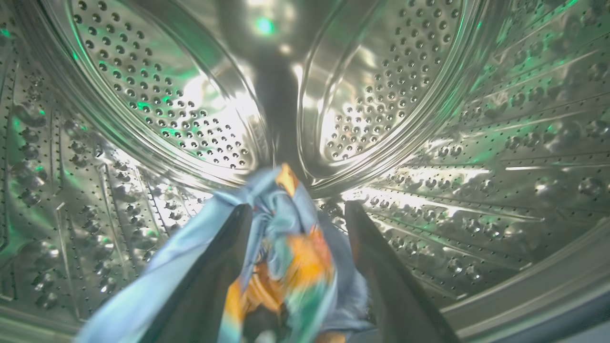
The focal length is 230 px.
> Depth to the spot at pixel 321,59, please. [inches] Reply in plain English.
The spot at pixel 321,59 sits 11.2 in from the camera.
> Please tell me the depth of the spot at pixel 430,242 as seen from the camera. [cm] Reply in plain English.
The camera is separated from the spot at pixel 430,242 by 25.1 cm.
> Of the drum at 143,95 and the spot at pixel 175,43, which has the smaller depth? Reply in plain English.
Between the drum at 143,95 and the spot at pixel 175,43, the one more in the foreground is the spot at pixel 175,43.
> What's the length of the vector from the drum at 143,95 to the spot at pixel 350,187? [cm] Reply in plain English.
The direct distance between the drum at 143,95 and the spot at pixel 350,187 works out to 32.6 cm.
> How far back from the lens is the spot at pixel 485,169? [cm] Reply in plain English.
Looking through the camera, the spot at pixel 485,169 is about 24.5 cm away.
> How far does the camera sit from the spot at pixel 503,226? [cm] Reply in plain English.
The spot at pixel 503,226 is at a depth of 20.7 cm.
